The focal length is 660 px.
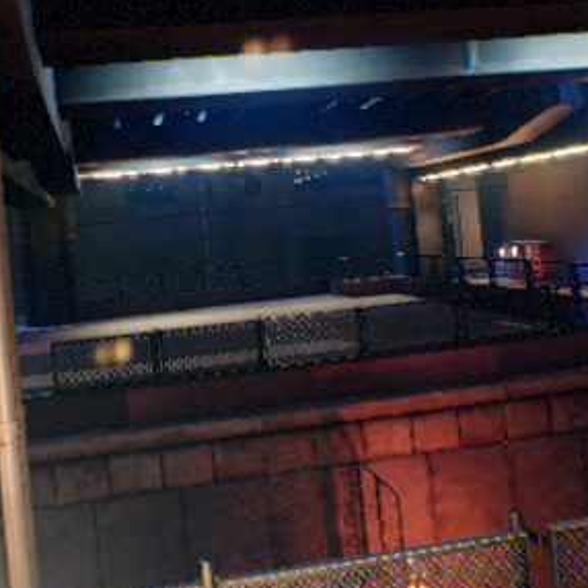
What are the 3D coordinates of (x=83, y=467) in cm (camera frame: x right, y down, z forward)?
(-482, 387, 1469)

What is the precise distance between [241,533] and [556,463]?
8.03 m

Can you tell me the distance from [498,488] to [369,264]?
35.0 metres

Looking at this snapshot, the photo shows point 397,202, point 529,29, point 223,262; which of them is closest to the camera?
point 529,29

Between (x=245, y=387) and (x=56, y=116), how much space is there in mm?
7660

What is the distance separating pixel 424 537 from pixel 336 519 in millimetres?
2266

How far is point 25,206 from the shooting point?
27.1m

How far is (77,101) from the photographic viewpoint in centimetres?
1443

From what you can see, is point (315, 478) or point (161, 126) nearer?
point (315, 478)

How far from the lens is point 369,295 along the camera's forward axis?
36607 millimetres

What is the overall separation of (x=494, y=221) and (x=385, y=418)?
48.9m

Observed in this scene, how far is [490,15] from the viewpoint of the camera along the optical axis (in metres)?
11.8

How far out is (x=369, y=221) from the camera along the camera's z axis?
5178 cm

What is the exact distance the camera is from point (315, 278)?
130 ft

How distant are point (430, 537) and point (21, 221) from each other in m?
26.3

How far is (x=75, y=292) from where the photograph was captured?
115 ft

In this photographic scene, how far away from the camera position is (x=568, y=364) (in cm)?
1828

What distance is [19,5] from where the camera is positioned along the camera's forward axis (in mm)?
7081

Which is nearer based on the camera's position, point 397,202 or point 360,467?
point 360,467

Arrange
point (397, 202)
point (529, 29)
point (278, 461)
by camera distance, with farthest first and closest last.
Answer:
1. point (397, 202)
2. point (278, 461)
3. point (529, 29)

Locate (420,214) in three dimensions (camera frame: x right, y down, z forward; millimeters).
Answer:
(7053, -4852, 40216)

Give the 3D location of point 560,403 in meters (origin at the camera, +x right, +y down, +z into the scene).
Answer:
(6.32, 2.57, 18.04)

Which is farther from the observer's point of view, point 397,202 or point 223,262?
point 223,262
